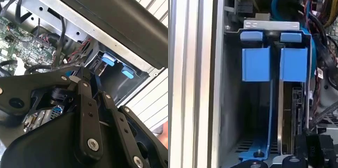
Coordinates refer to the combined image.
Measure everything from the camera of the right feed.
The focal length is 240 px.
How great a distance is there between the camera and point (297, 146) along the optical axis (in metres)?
0.137

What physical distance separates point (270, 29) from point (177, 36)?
214 millimetres

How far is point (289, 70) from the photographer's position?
18.6cm

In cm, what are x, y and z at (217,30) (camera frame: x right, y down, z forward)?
(-2.7, -3.9, 18.2)

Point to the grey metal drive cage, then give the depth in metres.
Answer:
[233, 117], 0.240 metres

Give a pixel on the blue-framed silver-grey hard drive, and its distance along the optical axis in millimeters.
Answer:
[290, 99], 193 millimeters

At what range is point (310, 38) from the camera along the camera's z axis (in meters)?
0.185

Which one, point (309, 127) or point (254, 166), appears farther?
point (309, 127)

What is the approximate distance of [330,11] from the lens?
24.3cm

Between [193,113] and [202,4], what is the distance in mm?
156

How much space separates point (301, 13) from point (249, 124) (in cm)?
15.4

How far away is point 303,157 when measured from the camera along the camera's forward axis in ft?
0.396

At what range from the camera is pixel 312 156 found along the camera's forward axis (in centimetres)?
14.8

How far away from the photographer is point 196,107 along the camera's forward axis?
14.23 inches

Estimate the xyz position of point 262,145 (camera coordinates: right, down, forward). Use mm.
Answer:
(9, 62, 248)

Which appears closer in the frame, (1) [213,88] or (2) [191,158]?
(1) [213,88]

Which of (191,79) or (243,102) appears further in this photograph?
(191,79)

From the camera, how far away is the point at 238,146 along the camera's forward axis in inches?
9.83

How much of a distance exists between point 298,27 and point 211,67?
0.073 meters
